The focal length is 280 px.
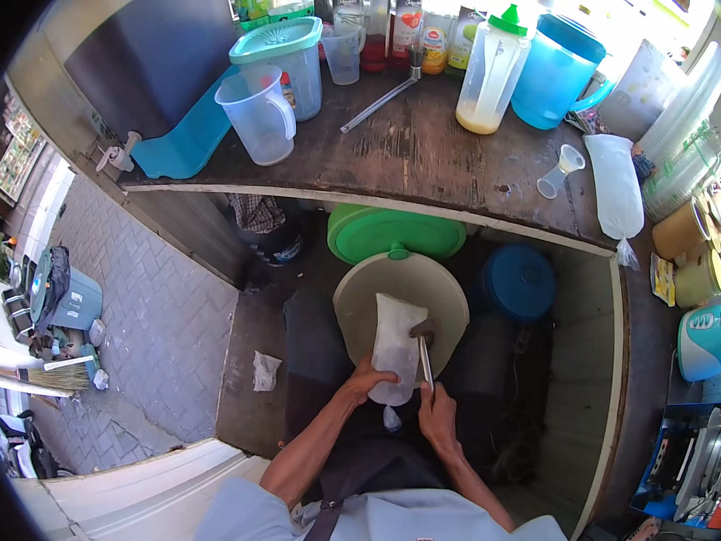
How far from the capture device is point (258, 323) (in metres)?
1.161

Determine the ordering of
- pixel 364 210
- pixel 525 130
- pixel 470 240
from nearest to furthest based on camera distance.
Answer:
pixel 525 130
pixel 364 210
pixel 470 240

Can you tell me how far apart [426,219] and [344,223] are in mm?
182

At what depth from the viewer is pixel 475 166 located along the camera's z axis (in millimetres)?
376

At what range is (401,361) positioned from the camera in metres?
0.523

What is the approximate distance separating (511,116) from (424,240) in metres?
0.364

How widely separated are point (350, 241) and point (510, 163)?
412mm

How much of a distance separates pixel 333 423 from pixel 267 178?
0.417m

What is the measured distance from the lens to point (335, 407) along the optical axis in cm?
45.6

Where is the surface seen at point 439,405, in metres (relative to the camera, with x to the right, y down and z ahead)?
(0.135, 0.238, 0.435)

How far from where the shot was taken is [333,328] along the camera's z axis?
592 mm

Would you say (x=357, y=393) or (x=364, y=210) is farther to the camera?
(x=364, y=210)

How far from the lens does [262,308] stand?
119.1 cm

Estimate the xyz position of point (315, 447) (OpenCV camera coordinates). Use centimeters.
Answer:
(-7.9, 28.7, 38.4)

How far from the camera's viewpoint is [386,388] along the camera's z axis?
494 millimetres

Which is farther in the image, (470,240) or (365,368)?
(470,240)

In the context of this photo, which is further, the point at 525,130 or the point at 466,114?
the point at 525,130

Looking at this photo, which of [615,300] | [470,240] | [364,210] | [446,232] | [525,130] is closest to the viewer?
[615,300]

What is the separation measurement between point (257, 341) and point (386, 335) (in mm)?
806

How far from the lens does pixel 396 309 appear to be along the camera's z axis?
551 mm

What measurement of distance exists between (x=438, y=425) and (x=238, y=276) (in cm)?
102.3

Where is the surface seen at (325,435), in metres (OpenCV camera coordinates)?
(-0.065, 0.279, 0.410)

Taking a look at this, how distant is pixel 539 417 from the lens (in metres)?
0.917
